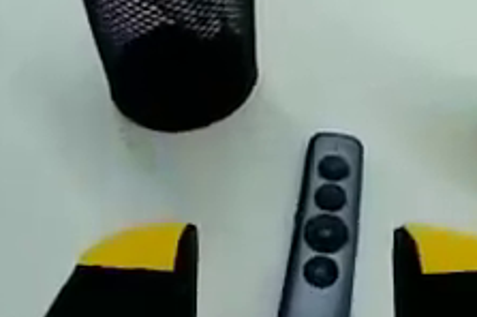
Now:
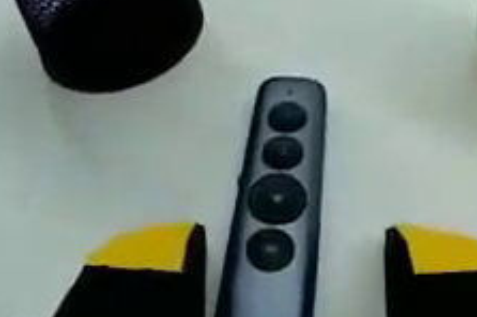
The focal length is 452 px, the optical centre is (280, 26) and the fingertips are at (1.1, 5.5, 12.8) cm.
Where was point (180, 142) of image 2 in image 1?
[242, 179]
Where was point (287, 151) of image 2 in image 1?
[334, 196]
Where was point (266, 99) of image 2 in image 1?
[315, 151]
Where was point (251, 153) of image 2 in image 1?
[305, 195]
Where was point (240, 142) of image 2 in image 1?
[294, 184]
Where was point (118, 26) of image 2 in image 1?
[188, 80]
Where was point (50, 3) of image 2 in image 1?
[127, 50]
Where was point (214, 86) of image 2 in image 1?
[269, 133]
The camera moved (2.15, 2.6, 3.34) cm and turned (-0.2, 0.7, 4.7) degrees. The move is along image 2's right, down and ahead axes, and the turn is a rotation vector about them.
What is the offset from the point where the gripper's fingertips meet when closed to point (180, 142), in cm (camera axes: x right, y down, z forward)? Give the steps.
Match in image 1: (242, 179)
Lens distortion: small
Corrected for the turn = (242, 179) rotated by (0.2, -0.7, -4.7) degrees = (249, 180)
Parallax in x = 249 - 180 = 69 px
Pixels from centre = 249 - 280 = -31 px
Depth = (focal length * move right - pixels from centre * move ahead) / parallax = (452 * 2.15 - (-31) * 3.34) / 69 = (971.8 - (-103.54)) / 69 = 1075.34 / 69 = 15.6 cm
Right of the camera ~ -3.6 cm
Down from the camera ~ 4.2 cm
Offset = (right, down, depth) - fingertips = (-3.6, 4.2, 15.6) - (1.1, 5.5, 12.8) = (-4.7, -1.3, 2.8) cm
Is that point where the fingertips would close? no
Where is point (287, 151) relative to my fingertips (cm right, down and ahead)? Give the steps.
Match in image 1: (334, 196)
Lens distortion: large, but it has little effect on this depth
Corrected for the turn = (334, 196) rotated by (0.2, -0.7, -4.7) degrees = (342, 189)
Parallax in x = 342 - 287 = 55 px
Pixels from centre = 342 - 280 = 62 px
Depth = (focal length * move right - pixels from centre * move ahead) / parallax = (452 * 2.15 - 62 * 3.34) / 55 = (971.8 - 207.08) / 55 = 764.72 / 55 = 13.9 cm
Right of the camera = (x - centre x) * depth / focal length = (287 - 280) * 13.9 / 452 = 0.2 cm
Down from the camera = (y - centre y) * depth / focal length = (151 - 26) * 13.9 / 452 = 3.8 cm
Offset = (right, down, depth) - fingertips = (0.2, 3.8, 13.9) - (1.1, 5.5, 12.8) = (-0.9, -1.7, 1.1) cm
Is that point where the fingertips would close? maybe
